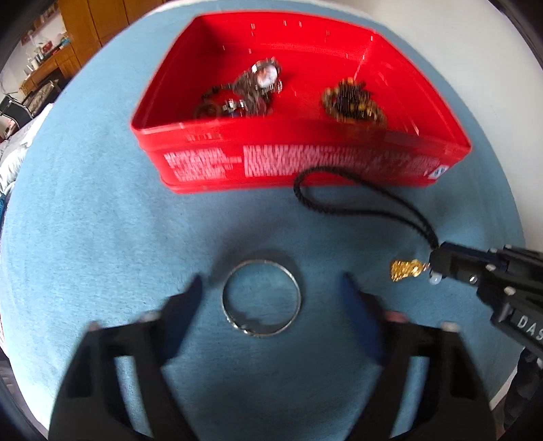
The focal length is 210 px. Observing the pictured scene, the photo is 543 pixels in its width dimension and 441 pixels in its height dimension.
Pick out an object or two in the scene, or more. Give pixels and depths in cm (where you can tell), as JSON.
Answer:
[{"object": "silver watch", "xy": [261, 80], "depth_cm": 16.5}, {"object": "silver bangle", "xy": [261, 301]}, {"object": "red tin box", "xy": [305, 165], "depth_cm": 12.3}, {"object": "black cord charm", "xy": [357, 210]}]

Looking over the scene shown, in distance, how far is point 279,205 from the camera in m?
0.145

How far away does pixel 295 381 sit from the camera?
104mm

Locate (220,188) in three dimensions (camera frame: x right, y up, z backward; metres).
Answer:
(-0.035, 0.022, -0.141)

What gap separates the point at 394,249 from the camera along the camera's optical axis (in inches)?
5.54

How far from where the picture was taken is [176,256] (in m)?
0.126

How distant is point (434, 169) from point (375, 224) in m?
0.074

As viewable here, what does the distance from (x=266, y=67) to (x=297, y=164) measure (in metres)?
0.113

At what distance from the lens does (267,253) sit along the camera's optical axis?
5.22 inches

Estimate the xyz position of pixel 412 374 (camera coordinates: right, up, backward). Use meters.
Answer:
(0.115, -0.124, -0.105)

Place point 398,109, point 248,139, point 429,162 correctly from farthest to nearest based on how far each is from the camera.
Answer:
1. point 398,109
2. point 429,162
3. point 248,139

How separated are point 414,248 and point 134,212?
22.2 cm

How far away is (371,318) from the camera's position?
72mm

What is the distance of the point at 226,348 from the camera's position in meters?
0.109

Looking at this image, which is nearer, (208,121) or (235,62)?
(208,121)

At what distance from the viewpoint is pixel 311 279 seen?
0.129m

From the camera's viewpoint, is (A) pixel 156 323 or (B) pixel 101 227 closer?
(A) pixel 156 323

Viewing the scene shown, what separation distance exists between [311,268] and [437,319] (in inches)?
5.07
